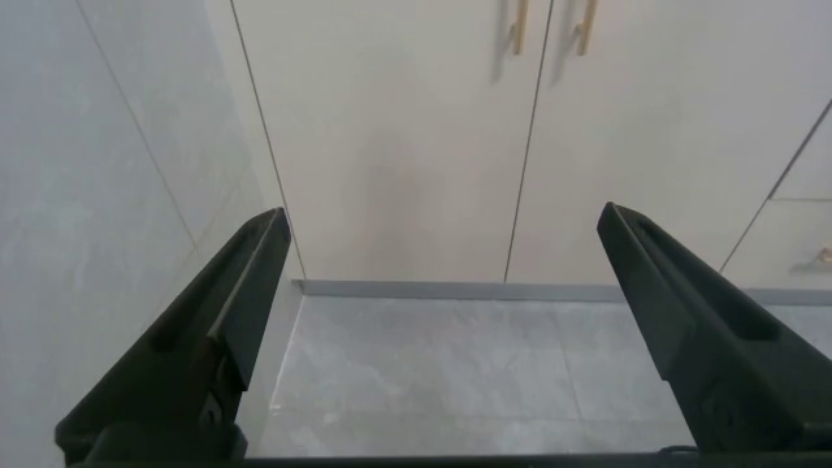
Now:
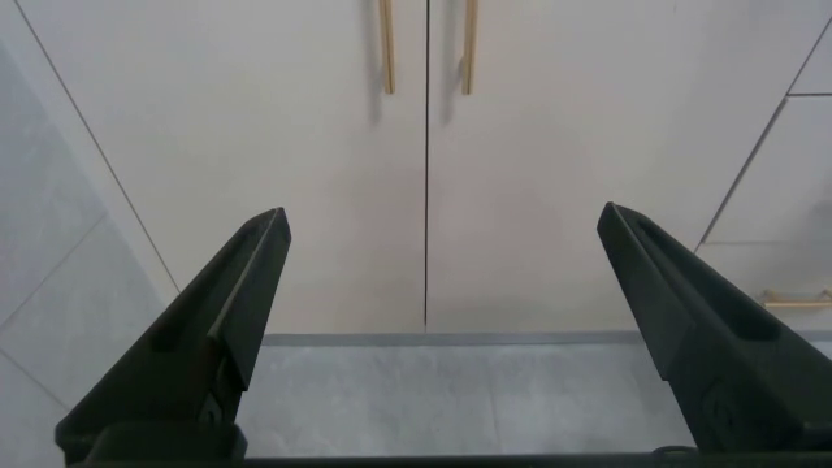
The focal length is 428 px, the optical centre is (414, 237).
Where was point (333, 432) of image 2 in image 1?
[420, 370]
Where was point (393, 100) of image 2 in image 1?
[515, 60]
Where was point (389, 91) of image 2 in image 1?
[515, 53]
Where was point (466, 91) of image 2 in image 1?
[580, 52]
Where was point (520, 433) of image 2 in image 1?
[590, 376]
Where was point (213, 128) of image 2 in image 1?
[359, 83]
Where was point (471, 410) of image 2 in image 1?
[543, 355]
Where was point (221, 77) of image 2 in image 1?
[376, 38]
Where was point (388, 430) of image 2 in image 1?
[469, 370]
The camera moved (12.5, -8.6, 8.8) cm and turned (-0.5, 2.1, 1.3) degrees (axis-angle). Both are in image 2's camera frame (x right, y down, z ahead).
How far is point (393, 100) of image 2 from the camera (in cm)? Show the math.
Same point in image 1: (515, 60)
Lens distortion: small
Corrected for the turn = (515, 60) rotated by (0.5, -2.1, -1.3) degrees = (495, 55)
Disparity in x = 495 − 393 = 102 px
Pixels from centre = 495 − 414 = 81 px
Depth = (focal length × move right − pixels from centre × move ahead) ÷ disparity = (428 × 12.5 − 81 × 8.8) ÷ 102 = (5350 − 712.8) ÷ 102 = 4637.2 ÷ 102 = 45.5 cm
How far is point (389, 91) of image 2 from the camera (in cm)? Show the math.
Same point in image 1: (515, 53)
Lens distortion: small
Corrected for the turn = (515, 53) rotated by (0.5, -2.1, -1.3) degrees = (495, 48)
Disparity in x = 495 − 389 = 106 px
Pixels from centre = 495 − 414 = 81 px
Depth = (focal length × move right − pixels from centre × move ahead) ÷ disparity = (428 × 12.5 − 81 × 8.8) ÷ 106 = (5350 − 712.8) ÷ 106 = 4637.2 ÷ 106 = 43.7 cm
